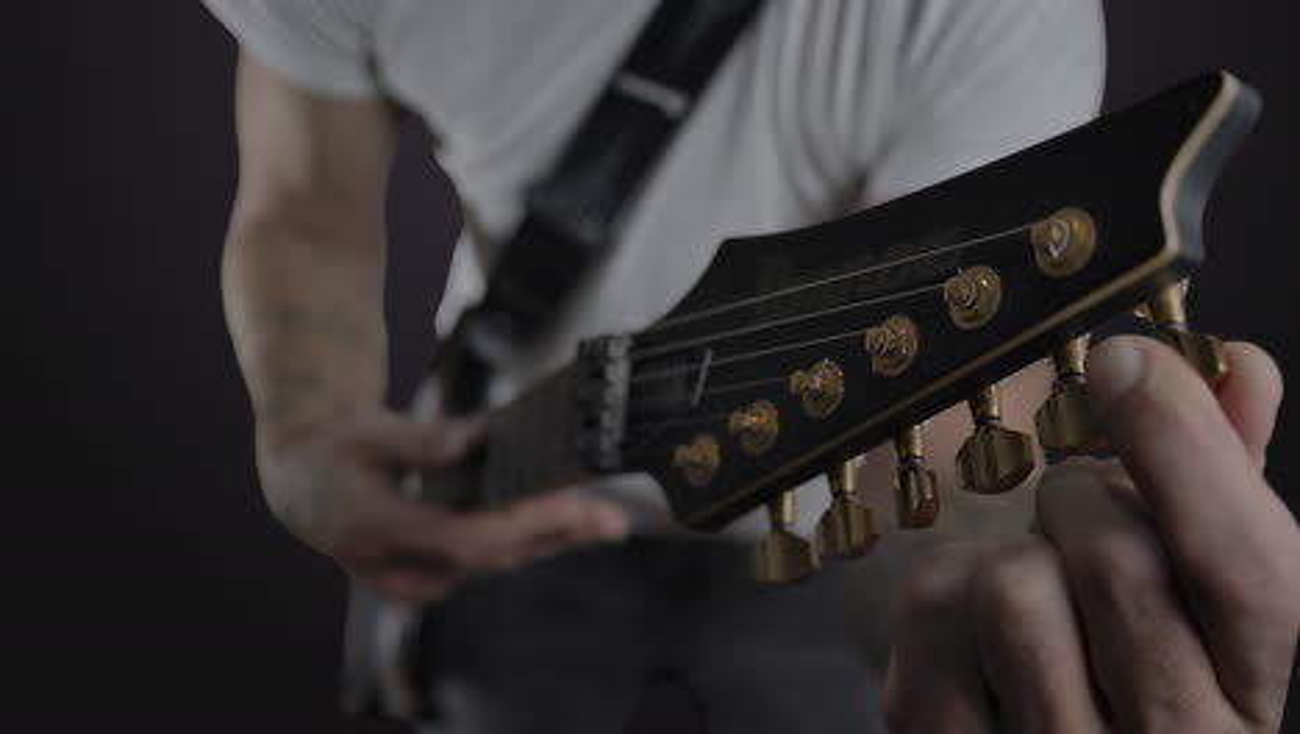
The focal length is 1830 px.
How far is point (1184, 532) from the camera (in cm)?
71.6
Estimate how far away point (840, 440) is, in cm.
81.8
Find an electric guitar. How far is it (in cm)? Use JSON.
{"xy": [884, 340], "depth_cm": 79.2}
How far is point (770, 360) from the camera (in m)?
0.866
